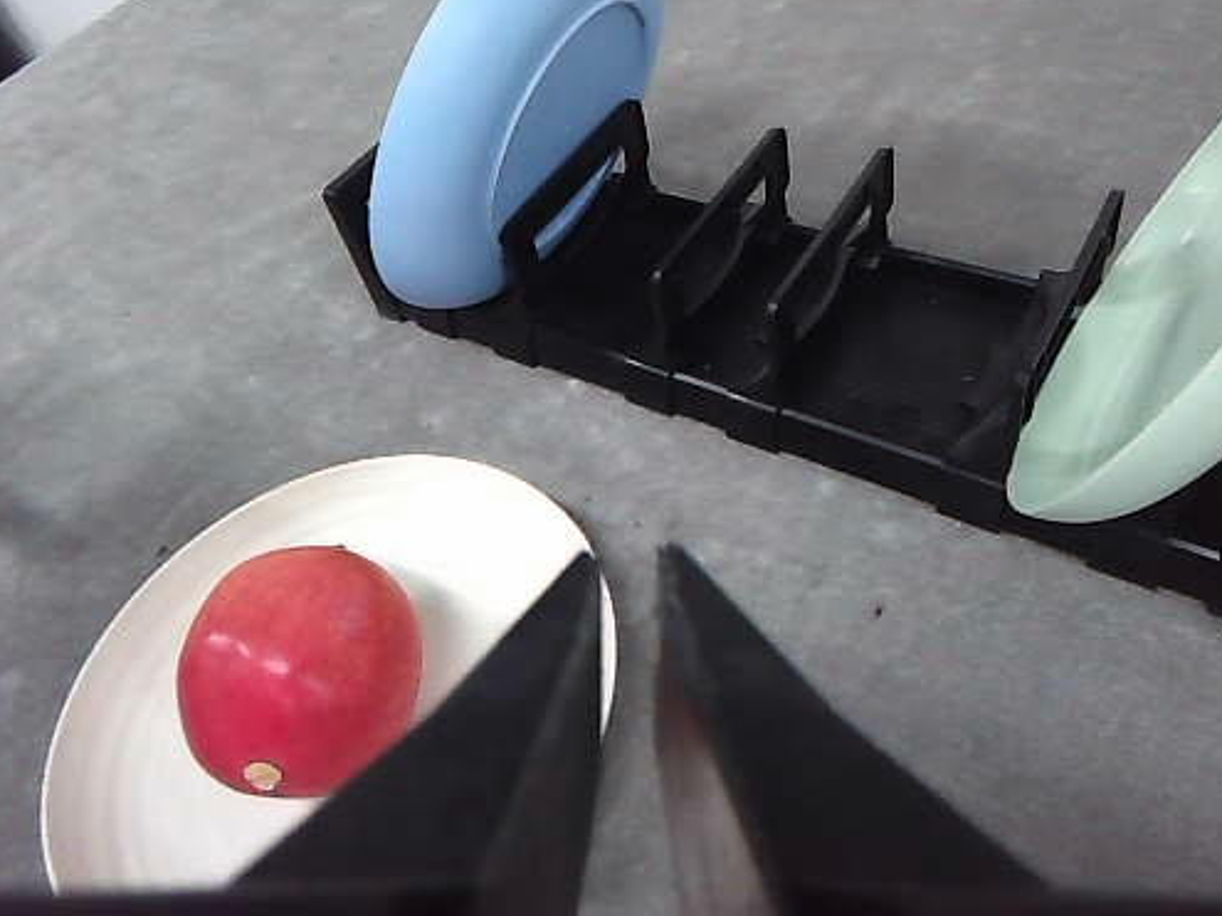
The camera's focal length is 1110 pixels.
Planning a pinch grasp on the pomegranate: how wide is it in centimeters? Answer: About 7.5 cm.
